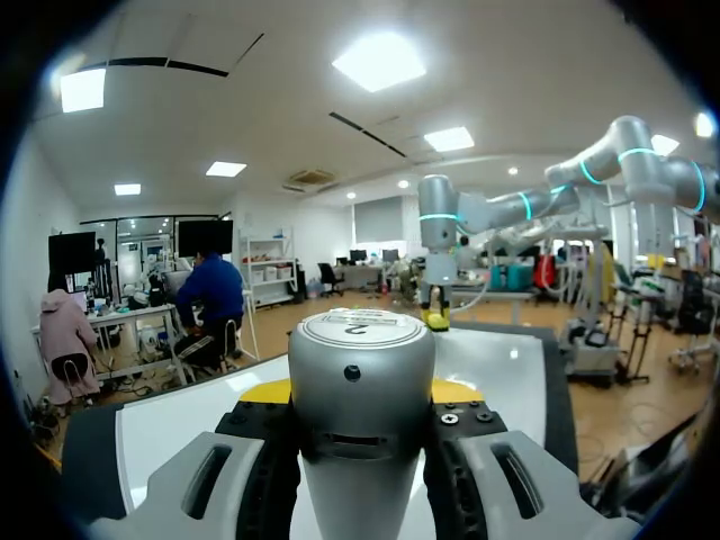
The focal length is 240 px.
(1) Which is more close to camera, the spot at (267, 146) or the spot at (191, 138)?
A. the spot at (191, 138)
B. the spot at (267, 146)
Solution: A.
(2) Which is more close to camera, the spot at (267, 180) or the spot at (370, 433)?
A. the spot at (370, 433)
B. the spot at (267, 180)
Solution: A.
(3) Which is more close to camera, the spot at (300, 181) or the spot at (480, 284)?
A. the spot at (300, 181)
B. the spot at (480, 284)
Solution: B.
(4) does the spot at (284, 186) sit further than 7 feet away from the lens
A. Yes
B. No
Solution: A.
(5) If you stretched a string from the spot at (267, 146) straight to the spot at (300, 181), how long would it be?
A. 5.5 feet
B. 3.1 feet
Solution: A.
